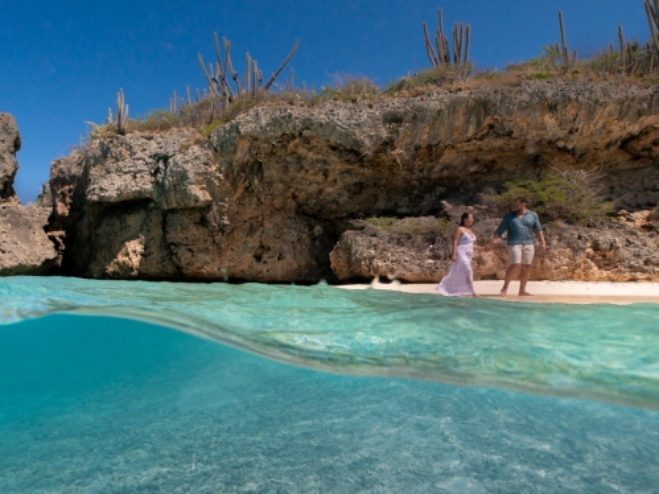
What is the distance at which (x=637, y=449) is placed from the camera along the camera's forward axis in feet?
8.82

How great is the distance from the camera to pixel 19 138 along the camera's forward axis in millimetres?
12340

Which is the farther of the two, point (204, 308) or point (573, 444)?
point (204, 308)

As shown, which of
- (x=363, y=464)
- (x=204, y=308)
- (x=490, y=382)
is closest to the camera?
(x=363, y=464)

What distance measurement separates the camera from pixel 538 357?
4242 millimetres

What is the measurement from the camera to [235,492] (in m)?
2.12

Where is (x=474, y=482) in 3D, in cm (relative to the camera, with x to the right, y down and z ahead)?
(70, 116, 225)

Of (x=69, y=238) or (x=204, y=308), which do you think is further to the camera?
(x=69, y=238)

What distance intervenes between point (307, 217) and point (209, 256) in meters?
3.07

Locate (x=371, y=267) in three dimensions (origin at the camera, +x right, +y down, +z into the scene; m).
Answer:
(0.99, 0.53, 11.32)

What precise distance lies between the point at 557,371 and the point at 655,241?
29.2 feet

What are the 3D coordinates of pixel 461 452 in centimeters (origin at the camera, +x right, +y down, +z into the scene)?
(74, 117, 260)

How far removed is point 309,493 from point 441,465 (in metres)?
0.76

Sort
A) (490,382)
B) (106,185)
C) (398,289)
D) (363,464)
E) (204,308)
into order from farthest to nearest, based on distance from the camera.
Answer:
(106,185)
(398,289)
(204,308)
(490,382)
(363,464)

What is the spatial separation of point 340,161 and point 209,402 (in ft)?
30.6

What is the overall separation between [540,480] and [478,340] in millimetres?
2553

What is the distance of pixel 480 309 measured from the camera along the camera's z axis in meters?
6.15

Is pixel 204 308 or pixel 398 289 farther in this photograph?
pixel 398 289

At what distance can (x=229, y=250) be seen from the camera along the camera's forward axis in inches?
492

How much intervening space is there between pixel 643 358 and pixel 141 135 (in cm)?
1244

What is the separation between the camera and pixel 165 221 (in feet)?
40.9

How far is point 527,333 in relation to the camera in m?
4.97

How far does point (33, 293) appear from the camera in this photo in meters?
6.65
